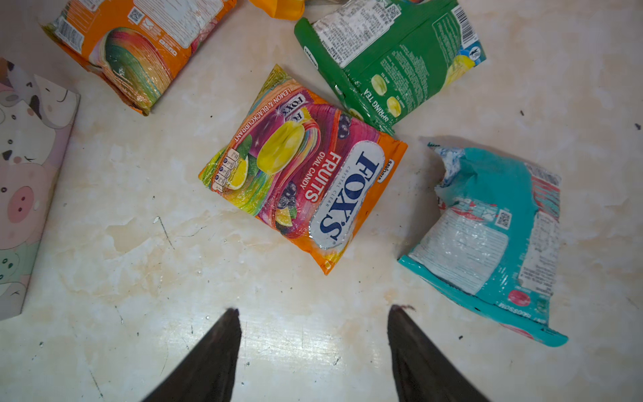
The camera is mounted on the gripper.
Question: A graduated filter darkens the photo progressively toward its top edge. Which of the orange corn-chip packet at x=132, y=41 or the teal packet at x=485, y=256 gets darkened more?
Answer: the orange corn-chip packet

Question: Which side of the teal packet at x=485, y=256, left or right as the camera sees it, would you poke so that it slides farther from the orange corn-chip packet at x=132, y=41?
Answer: left

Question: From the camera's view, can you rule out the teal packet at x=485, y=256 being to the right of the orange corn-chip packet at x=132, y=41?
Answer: no

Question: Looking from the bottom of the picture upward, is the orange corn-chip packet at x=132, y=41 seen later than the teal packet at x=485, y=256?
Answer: yes

